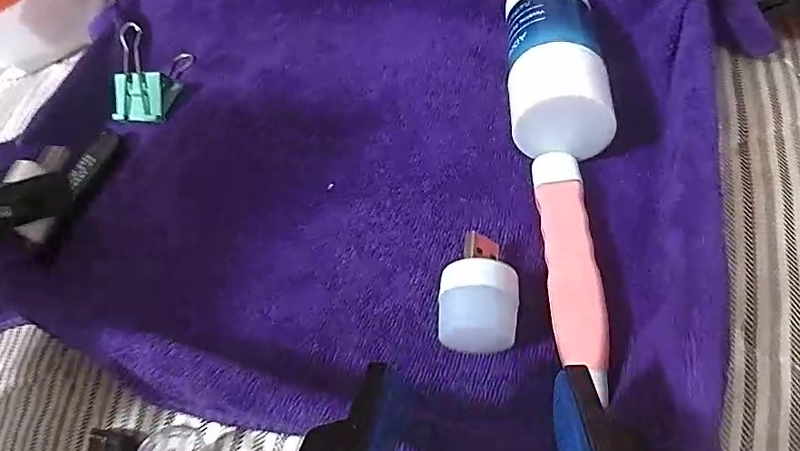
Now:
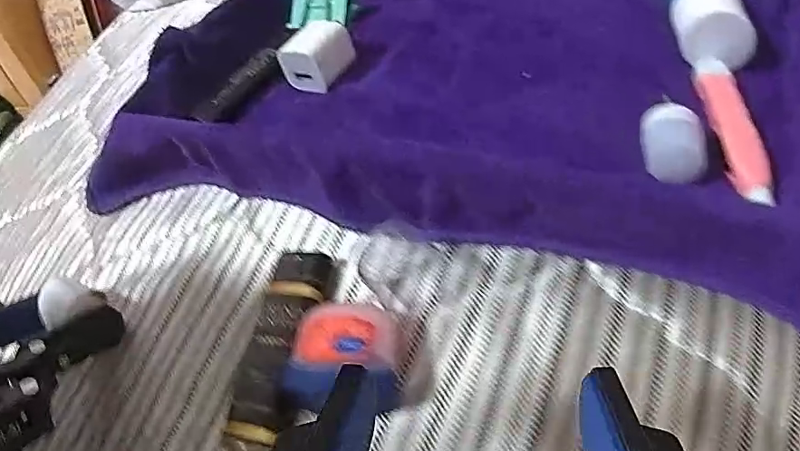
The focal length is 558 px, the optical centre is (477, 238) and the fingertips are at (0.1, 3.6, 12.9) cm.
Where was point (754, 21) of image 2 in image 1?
[620, 88]
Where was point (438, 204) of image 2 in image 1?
[229, 387]
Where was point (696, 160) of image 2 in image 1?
[497, 338]
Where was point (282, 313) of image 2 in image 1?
out of view
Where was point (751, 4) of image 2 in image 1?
[629, 51]
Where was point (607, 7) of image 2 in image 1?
[449, 68]
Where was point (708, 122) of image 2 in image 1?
[543, 253]
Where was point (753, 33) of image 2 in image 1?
[611, 113]
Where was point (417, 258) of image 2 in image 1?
[210, 439]
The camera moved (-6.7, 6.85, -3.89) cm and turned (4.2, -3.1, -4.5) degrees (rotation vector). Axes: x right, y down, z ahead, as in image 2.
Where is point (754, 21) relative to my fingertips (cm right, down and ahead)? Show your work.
In image 1: (620, 88)
Lens distortion: too large to triangulate
Estimated depth ≈ 25.7 cm
Right of the camera ≈ 14.9 cm
Down from the camera ≈ -11.7 cm
Offset = (right, down, depth) - fingertips = (14.9, -11.7, 25.7) - (0.1, 3.6, 12.9) = (14.8, -15.3, 12.8) cm
Is that point where the fingertips would close? no
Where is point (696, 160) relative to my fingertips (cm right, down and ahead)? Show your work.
In image 1: (497, 338)
Lens distortion: small
Without the rotation = (497, 338) rotated by (-4.2, 3.1, 4.5) degrees = (518, 384)
Disparity in y = 384 - 160 = 224 px
Pixels from centre = 384 - 238 = 146 px
Depth = (focal length × move down - pixels from centre × move ahead) / disparity = (558 × 6.85 - 146 × (-3.89)) / 224 = (3822.3 - (-567.94)) / 224 = 4390.24 / 224 = 19.6 cm
Right of the camera ≈ 8.2 cm
Down from the camera ≈ -2.9 cm
Offset = (right, down, depth) - fingertips = (8.2, -2.9, 19.6) - (0.1, 3.6, 12.9) = (8.1, -6.5, 6.7) cm
Is that point where the fingertips would close? no
